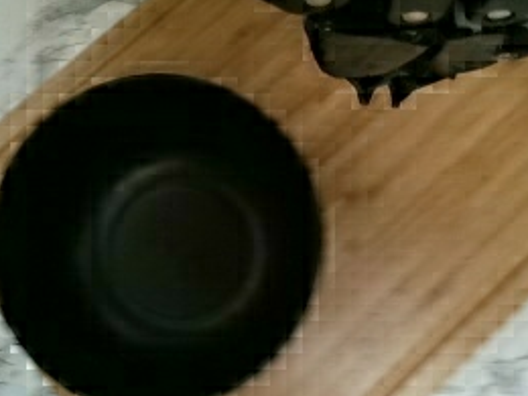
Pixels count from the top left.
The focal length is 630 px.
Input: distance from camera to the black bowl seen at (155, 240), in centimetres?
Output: 37.6 centimetres
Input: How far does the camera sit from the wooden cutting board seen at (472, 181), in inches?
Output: 14.7 inches
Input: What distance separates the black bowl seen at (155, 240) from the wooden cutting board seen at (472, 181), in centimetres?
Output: 19.2 centimetres
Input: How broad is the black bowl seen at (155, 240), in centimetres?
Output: 16.4 centimetres
